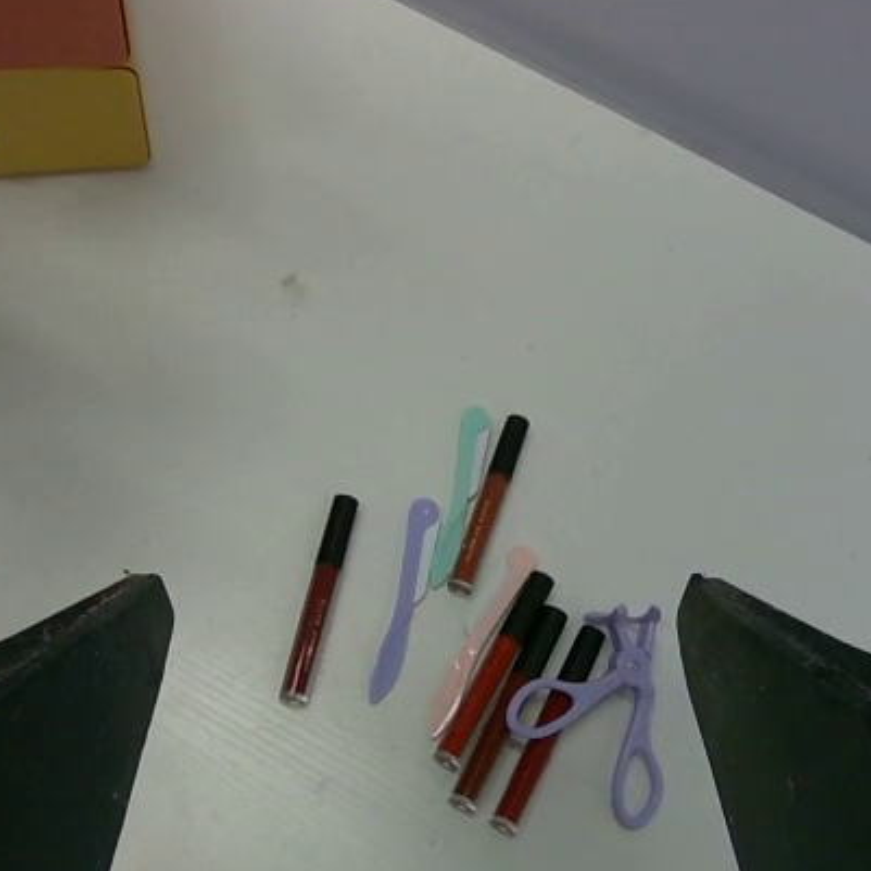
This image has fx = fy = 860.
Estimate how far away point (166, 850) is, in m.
0.354
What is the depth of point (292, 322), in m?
0.476
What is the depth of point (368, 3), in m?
0.604
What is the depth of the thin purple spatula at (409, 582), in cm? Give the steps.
True size ≈ 10.0 cm
Endpoints: (383, 698), (429, 501)
Apparent size = √((429 − 383)² + (698 − 501)²) = 202 px
Distance from the camera = focal length × true size ÷ apparent size = 860 × 10.0 ÷ 202 = 42.6 cm
